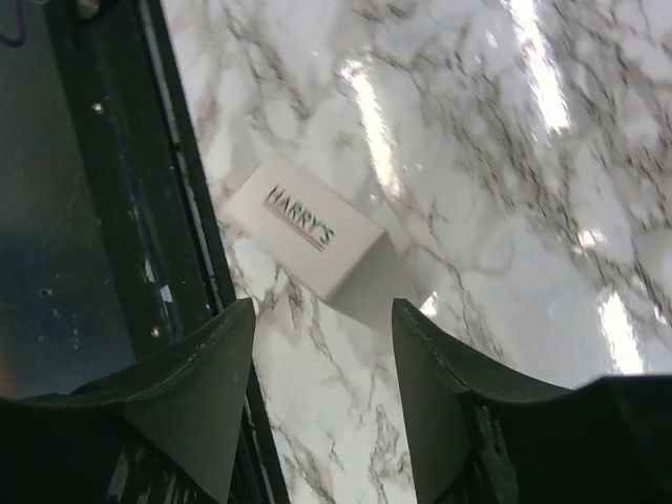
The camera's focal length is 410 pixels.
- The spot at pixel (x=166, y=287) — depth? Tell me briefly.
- From where the picture was taken, the spot at pixel (x=166, y=287) is about 0.415 meters away.
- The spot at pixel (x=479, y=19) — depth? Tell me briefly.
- From where the picture was taken, the spot at pixel (x=479, y=19) is about 0.263 meters away.
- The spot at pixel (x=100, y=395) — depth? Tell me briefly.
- From where the picture was taken, the spot at pixel (x=100, y=395) is about 0.067 meters away.
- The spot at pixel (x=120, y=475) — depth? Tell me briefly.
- From where the picture was taken, the spot at pixel (x=120, y=475) is about 0.061 meters away.
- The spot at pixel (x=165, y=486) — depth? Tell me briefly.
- From where the picture was taken, the spot at pixel (x=165, y=486) is about 0.074 meters away.
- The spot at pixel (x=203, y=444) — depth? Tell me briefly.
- From where the picture was taken, the spot at pixel (x=203, y=444) is about 0.092 meters away.
